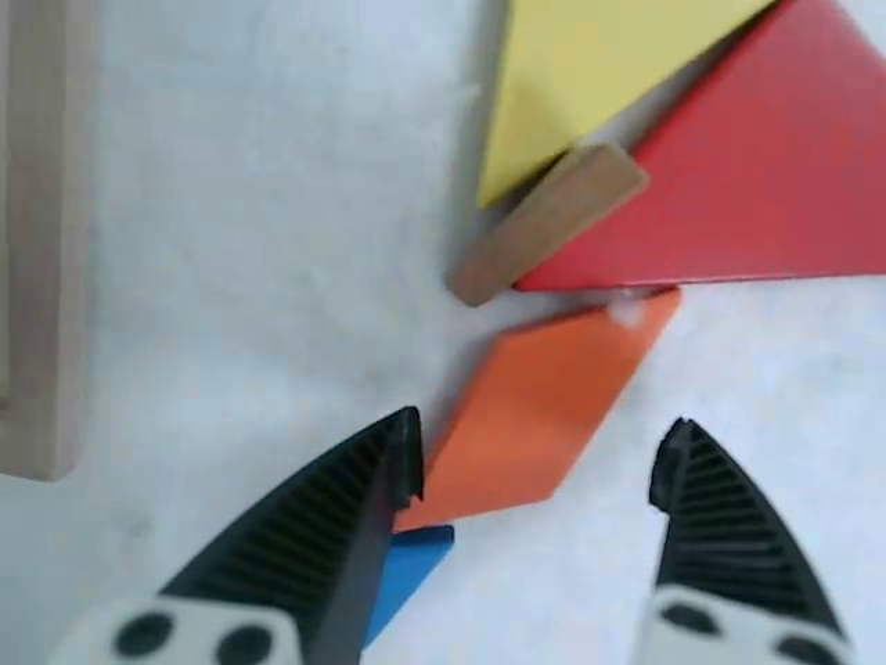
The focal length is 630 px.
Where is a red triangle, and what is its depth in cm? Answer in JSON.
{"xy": [720, 194], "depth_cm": 11.1}
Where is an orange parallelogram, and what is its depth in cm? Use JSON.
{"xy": [540, 408], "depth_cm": 12.8}
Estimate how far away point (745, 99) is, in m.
0.11
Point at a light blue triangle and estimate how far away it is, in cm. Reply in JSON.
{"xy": [403, 568], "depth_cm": 13.9}
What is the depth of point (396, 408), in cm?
13.5
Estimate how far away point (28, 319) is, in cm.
13.0
